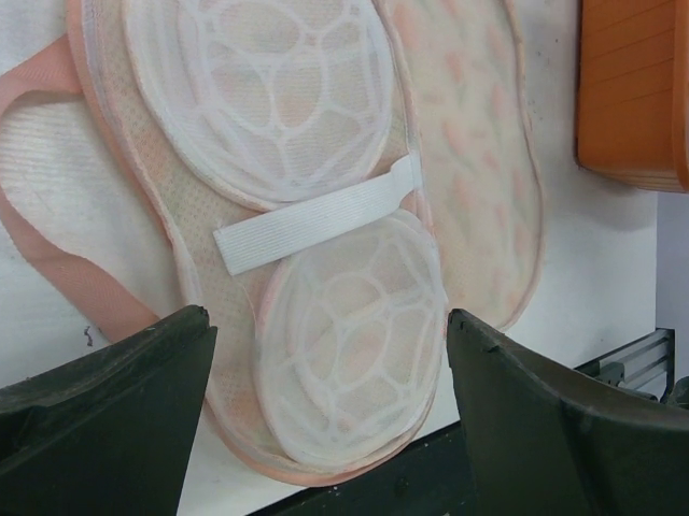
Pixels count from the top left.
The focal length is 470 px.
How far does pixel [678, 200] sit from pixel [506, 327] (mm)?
483 mm.

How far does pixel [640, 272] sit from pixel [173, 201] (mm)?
635 mm.

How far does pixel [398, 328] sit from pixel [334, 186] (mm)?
111 mm.

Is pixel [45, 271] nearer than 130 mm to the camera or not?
No.

